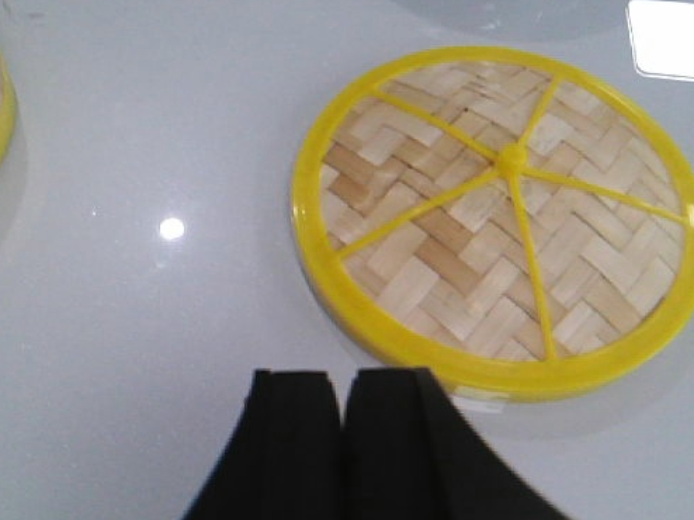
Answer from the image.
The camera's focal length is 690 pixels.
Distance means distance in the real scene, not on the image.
The vector from point (450, 433) to point (226, 135) has a length of 33.5 cm.
For point (450, 433) versus point (226, 135), closer to the camera is point (450, 433).
The distance from the camera to point (267, 80) is 42.7 cm.
Between point (641, 354) and point (297, 395), the one that lies farther from the camera is point (641, 354).
The range from the camera to point (224, 14) is 45.2 cm.
